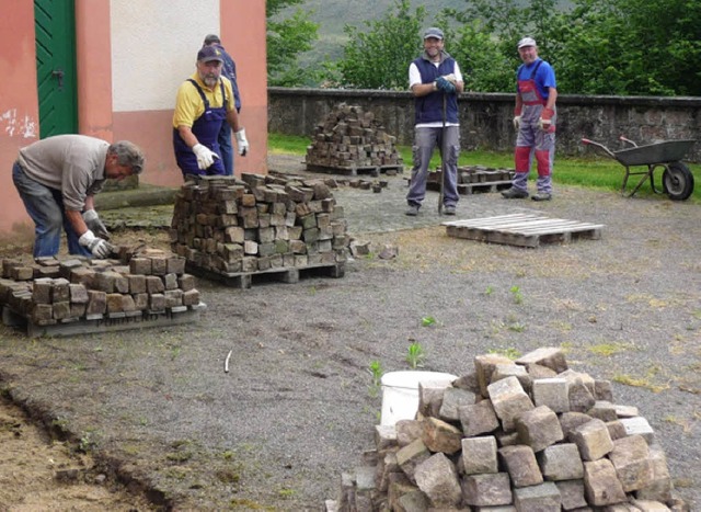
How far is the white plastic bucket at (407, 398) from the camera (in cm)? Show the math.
Edge pixels: (380, 378), (457, 378)
Physical span ≈ 38.3 cm
Span in the image = 457 − 380 = 77 px
Focal length ≈ 1120 px
Distance from the camera = focal length × physical span ÷ span in the image = 1120 × 38.3 ÷ 77 = 557.1 cm
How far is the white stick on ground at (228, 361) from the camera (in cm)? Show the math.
Edge pixels: (229, 350), (225, 373)
Physical span ≈ 15.0 cm
Span in the image = √((229 − 225)² + (373 − 350)²) = 23 px
Distance from the camera = focal length × physical span ÷ span in the image = 1120 × 15.0 ÷ 23 = 730.4 cm
